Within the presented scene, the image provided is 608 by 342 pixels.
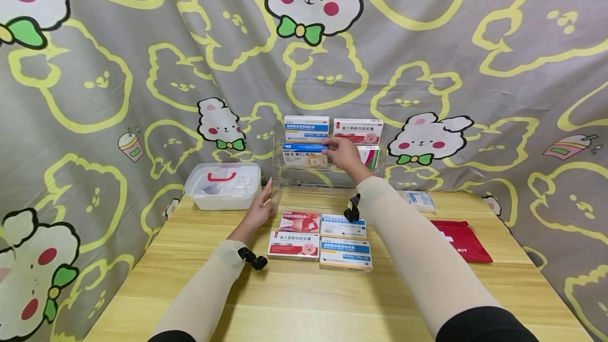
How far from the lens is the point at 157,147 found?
63.0cm

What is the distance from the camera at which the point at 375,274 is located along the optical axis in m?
0.533

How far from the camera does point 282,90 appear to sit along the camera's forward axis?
573 millimetres

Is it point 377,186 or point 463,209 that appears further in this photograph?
point 463,209

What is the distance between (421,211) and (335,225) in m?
0.262

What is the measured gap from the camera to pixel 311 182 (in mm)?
798

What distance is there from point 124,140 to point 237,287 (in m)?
0.464

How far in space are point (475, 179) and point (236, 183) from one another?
0.730 metres

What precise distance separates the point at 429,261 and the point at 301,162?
0.428m

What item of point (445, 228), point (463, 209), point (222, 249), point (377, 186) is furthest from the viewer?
point (463, 209)

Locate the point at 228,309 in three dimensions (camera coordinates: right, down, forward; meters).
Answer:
(-0.165, 0.335, 0.485)

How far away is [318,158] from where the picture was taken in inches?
24.50

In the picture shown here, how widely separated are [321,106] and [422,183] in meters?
0.429

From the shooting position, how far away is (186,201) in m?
0.737

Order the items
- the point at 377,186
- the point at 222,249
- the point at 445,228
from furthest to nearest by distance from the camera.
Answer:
the point at 445,228
the point at 222,249
the point at 377,186

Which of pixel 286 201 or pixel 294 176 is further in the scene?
pixel 294 176

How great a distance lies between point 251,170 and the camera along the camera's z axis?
28.06 inches

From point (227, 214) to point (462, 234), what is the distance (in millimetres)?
670

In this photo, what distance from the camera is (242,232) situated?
0.535 meters

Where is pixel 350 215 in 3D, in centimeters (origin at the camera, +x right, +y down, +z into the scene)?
(9.7, 10.1, 45.8)

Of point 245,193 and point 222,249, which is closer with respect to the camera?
point 222,249

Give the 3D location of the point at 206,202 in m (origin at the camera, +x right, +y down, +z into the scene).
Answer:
(-0.288, 0.099, 0.649)

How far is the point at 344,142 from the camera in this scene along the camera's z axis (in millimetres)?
525
